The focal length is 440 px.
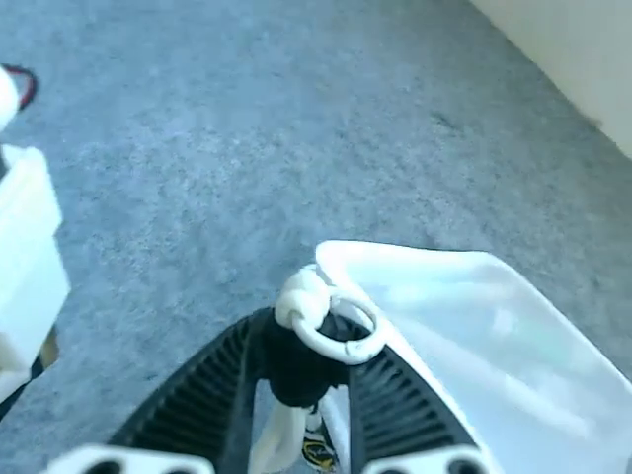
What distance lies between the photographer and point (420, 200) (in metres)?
0.334

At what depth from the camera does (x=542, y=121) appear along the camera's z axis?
45.7 centimetres

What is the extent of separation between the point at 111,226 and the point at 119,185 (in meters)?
0.031

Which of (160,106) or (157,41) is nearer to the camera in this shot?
(160,106)

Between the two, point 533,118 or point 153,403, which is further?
point 533,118

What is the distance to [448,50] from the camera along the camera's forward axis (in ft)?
1.595

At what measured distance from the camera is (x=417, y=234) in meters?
0.312

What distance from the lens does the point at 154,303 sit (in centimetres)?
22.9

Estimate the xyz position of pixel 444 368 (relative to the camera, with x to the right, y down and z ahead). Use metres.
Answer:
(0.064, 0.072, 0.244)

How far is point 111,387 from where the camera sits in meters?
0.201

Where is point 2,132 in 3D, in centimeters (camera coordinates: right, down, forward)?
(-19.3, -6.2, 26.4)

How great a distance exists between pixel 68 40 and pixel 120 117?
88mm

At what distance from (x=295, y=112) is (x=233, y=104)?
0.049 meters

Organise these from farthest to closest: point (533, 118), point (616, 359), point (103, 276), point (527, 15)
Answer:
point (527, 15) > point (533, 118) > point (616, 359) > point (103, 276)

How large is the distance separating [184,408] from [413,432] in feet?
0.144

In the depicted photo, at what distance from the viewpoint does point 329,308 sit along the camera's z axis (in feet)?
0.386

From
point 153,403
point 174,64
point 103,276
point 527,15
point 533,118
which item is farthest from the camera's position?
point 527,15

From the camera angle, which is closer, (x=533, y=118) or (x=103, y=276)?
(x=103, y=276)

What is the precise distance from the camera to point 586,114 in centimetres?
48.8

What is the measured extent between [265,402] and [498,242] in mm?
216

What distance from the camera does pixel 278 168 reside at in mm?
311

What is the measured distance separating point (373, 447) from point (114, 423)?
0.158 meters

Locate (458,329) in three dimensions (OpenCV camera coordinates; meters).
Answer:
(0.075, 0.053, 0.255)
